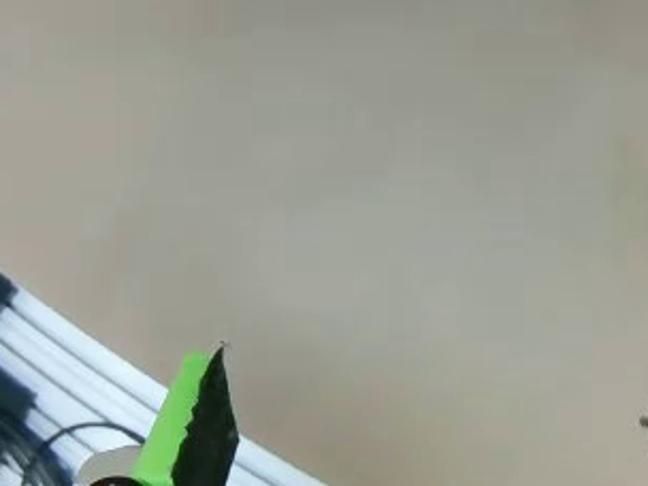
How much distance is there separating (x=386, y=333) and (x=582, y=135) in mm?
178

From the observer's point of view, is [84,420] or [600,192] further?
[84,420]

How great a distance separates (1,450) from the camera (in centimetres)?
60.0

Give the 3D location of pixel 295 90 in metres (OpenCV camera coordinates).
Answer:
(-0.019, -0.096, 0.482)

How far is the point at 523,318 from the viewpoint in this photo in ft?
1.52

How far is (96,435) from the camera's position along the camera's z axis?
0.61 metres

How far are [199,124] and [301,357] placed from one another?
15.8cm

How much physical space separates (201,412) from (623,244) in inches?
15.70

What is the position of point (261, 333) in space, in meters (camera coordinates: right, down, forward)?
(-0.039, 0.055, 0.470)

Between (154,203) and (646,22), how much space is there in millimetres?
348

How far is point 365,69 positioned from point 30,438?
0.41m

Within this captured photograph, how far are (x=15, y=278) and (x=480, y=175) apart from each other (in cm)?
30.6

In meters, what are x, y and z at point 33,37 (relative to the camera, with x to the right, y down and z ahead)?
(-0.202, -0.135, 0.492)

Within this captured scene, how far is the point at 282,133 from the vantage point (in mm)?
480

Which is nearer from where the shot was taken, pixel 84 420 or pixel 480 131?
pixel 480 131

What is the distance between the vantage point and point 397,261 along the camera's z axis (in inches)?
18.53

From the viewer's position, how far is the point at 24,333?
0.62 meters

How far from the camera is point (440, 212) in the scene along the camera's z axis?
1.549ft

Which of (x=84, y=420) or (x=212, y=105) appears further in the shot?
(x=84, y=420)

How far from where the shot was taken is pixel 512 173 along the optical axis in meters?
0.47

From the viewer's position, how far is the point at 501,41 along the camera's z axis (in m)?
0.48
